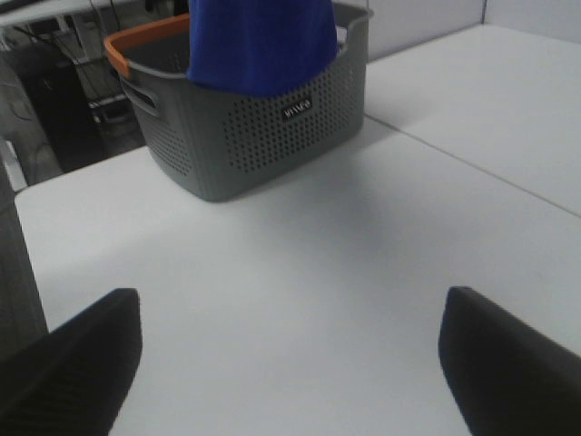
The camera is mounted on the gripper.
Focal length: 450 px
[request] Say how far the tool tip is from the towel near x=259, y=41. Answer in millimeters.
[reply] 380 millimeters.
